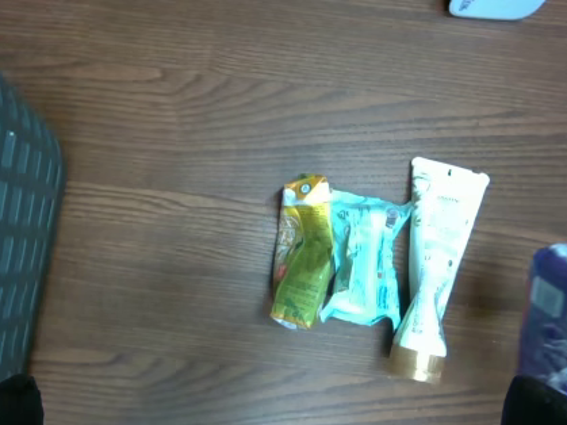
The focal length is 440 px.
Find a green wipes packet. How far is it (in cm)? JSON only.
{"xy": [368, 218], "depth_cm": 40.3}
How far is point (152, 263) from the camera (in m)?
0.433
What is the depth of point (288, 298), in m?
0.376
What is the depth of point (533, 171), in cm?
44.7
